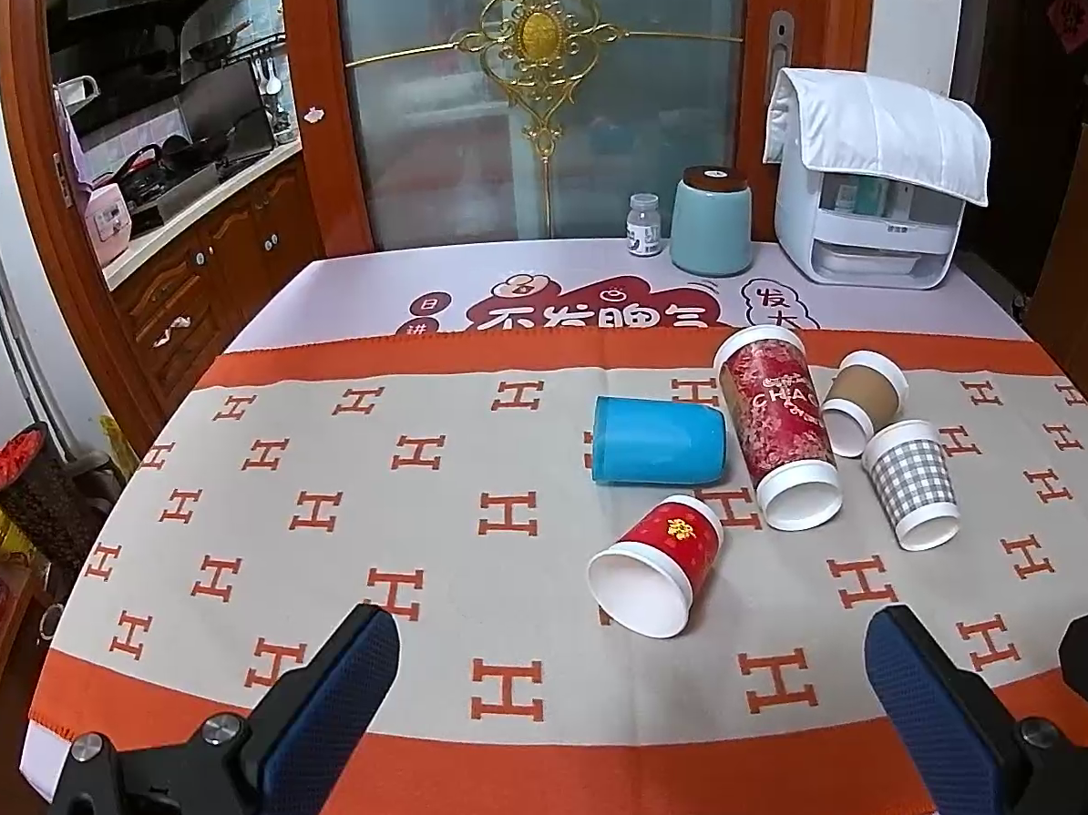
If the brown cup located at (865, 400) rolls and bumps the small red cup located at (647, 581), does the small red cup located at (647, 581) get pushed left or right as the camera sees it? Left
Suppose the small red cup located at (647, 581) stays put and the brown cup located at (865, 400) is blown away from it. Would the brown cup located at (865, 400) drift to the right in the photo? Yes
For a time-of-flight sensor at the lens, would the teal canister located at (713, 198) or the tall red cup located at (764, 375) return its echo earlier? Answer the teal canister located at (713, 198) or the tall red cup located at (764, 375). The tall red cup
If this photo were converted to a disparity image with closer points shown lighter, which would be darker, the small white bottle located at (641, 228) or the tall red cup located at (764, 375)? The small white bottle
